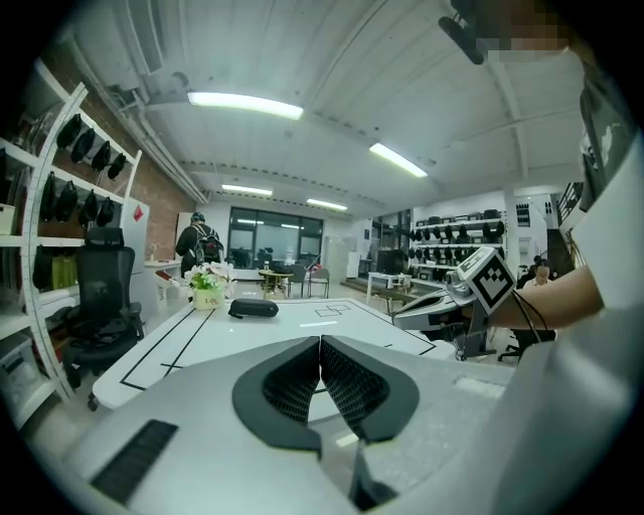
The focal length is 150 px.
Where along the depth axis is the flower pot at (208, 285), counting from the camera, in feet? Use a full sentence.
From the look of it, the flower pot at (208, 285) is 1.5 feet from the camera.
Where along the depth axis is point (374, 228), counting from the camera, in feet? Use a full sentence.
From the look of it, point (374, 228) is 16.0 feet from the camera.
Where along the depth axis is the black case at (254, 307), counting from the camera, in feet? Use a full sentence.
From the look of it, the black case at (254, 307) is 1.5 feet from the camera.
